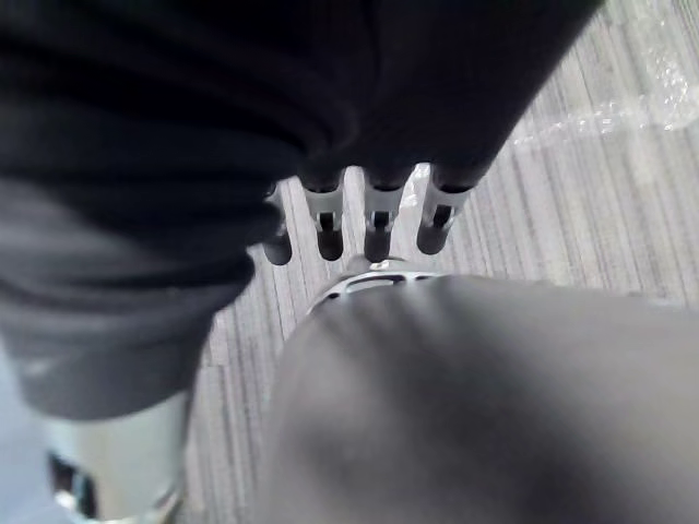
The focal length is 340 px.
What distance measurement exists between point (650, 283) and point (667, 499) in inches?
24.12

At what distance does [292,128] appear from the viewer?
0.214 feet

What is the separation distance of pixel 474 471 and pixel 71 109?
114 millimetres

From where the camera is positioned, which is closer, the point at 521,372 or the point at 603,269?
the point at 521,372

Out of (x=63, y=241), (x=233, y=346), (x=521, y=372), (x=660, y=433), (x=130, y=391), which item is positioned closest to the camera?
(x=63, y=241)

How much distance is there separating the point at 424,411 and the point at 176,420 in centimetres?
7.7

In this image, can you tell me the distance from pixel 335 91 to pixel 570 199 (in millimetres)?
638

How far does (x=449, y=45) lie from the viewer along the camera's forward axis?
0.198 feet

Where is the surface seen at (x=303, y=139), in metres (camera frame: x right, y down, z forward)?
(-0.006, -0.029, 0.071)

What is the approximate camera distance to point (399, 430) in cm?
11.2

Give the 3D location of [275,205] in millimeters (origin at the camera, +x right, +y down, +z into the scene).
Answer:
(-13, -17, 78)

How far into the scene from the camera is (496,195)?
589 millimetres

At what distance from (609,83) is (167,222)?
2.447 feet

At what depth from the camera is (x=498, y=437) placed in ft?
0.341

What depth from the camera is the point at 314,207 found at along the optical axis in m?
0.163

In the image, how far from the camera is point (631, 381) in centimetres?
12.2

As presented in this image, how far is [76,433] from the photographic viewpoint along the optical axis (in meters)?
0.073

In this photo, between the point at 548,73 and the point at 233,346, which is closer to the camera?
the point at 548,73

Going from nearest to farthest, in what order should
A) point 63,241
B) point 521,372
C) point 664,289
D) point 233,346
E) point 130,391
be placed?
point 63,241
point 130,391
point 521,372
point 664,289
point 233,346

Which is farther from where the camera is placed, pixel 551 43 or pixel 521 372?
pixel 521 372

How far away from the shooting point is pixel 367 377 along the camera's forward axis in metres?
0.139

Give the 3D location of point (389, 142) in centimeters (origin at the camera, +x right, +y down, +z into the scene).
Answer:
(1.5, -3.7, 9.3)

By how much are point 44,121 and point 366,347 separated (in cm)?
13.8
